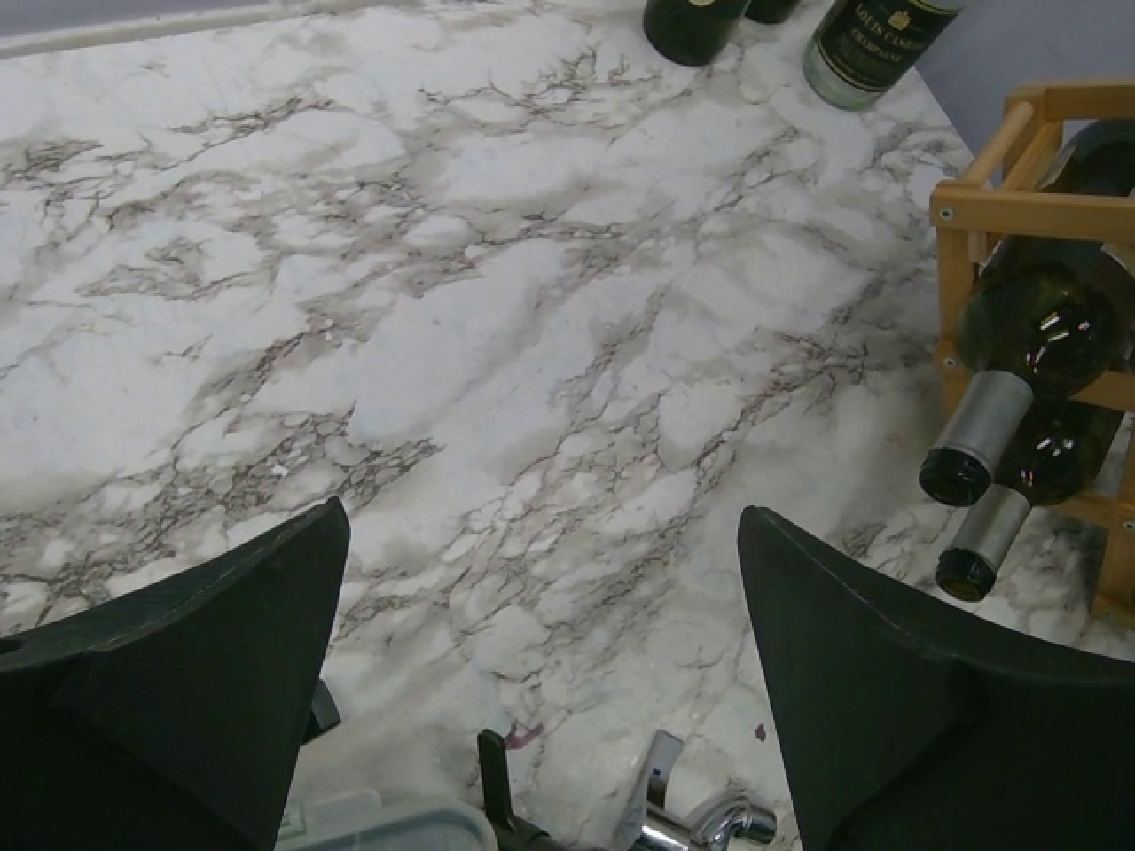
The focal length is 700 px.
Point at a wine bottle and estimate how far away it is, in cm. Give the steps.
Pixel: (687, 31)
Edges: (646, 32), (731, 32)
Size in pixels = 731 - 646 = 85 px
Real size ≈ 6.8 cm
Depth = focal length * real size / size in pixels = 700 * 6.8 / 85 = 56.0 cm
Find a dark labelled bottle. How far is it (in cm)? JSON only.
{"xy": [1047, 318], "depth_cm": 34.1}
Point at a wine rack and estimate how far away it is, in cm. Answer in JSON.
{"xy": [976, 213], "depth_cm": 35.9}
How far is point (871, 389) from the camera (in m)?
0.517
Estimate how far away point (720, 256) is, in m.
0.518
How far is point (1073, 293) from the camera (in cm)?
34.0
